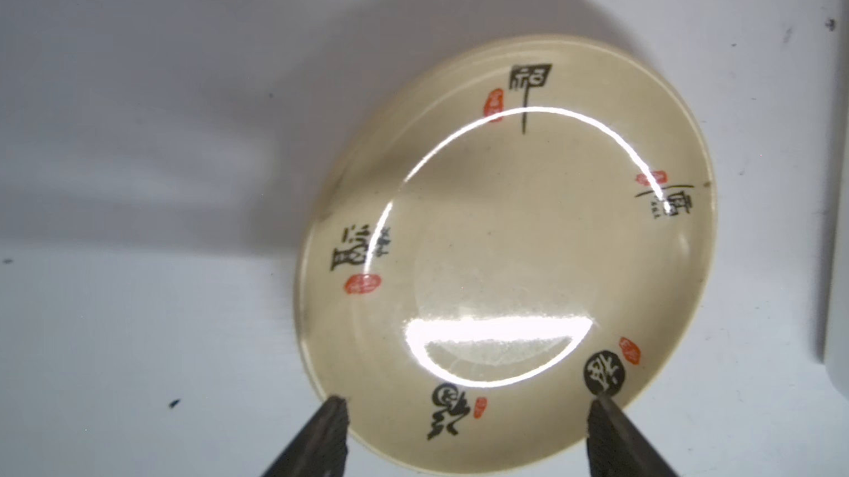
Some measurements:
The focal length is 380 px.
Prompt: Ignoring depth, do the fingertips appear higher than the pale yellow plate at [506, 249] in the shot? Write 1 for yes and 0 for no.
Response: 0.

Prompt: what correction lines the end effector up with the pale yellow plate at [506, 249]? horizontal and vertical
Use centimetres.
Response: The gripper is lined up with the pale yellow plate at [506, 249] once it moves 1.6 cm right and 1.2 cm up.

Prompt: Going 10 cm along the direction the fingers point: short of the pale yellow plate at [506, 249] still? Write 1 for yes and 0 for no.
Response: 0

